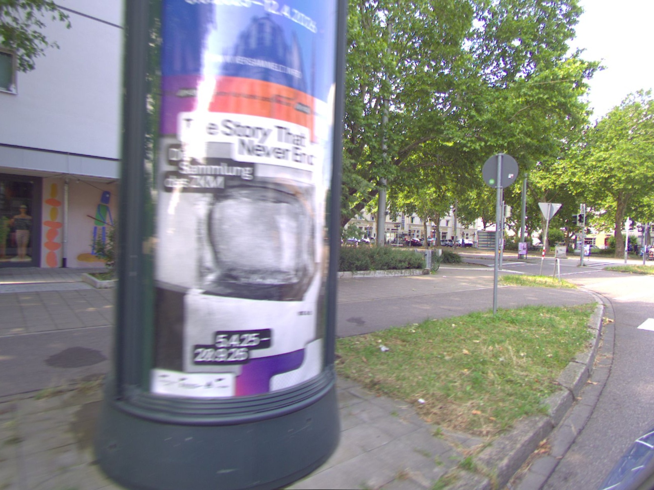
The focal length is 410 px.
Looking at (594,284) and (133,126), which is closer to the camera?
(133,126)

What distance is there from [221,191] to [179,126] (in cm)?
42

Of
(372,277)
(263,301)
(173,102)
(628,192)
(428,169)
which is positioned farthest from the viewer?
(628,192)

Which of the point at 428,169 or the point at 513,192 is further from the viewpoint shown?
the point at 513,192

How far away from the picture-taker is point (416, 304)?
26.7 ft

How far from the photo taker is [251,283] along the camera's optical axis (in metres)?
9.51

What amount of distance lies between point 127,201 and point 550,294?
36.2ft

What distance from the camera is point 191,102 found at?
2.22 metres

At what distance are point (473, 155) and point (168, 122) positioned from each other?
29.4 meters

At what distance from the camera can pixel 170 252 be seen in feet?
7.36

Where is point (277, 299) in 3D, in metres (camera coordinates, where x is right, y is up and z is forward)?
(-0.97, -1.01, 7.86)

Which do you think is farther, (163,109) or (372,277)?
(372,277)

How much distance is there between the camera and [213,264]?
223 centimetres

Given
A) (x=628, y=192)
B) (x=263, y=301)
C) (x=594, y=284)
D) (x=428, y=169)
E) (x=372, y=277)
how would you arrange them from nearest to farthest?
(x=263, y=301)
(x=372, y=277)
(x=594, y=284)
(x=428, y=169)
(x=628, y=192)

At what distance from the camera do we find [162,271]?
88.5 inches

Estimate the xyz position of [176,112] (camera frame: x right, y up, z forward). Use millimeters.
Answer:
(-835, 705, 2224)

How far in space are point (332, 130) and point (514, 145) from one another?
24.2 meters

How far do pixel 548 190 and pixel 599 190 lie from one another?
5.68m

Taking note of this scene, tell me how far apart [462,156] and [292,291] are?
79.9 ft

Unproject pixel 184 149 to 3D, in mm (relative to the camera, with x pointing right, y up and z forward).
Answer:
(-800, 513, 2252)

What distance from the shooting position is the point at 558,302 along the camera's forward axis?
9.43m

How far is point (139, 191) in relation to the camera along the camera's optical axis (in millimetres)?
2239

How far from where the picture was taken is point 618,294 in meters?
12.0
